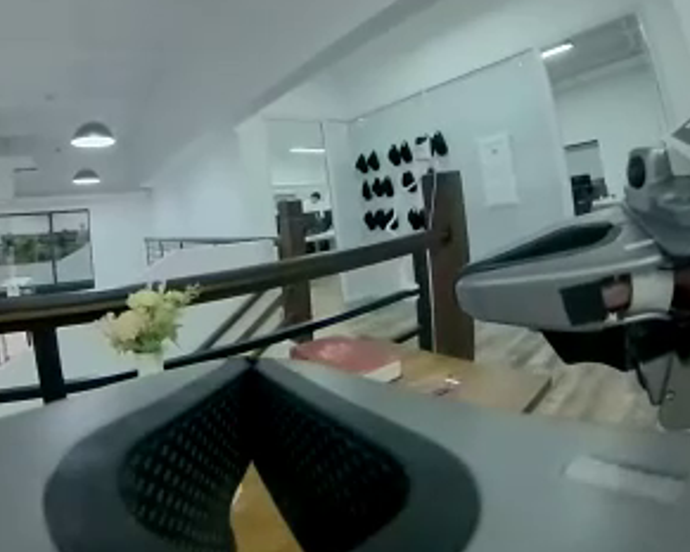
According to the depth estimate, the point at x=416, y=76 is 3.65 m from the camera.
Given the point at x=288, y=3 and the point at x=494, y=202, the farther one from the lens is the point at x=494, y=202.
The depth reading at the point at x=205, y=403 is 0.09 m.
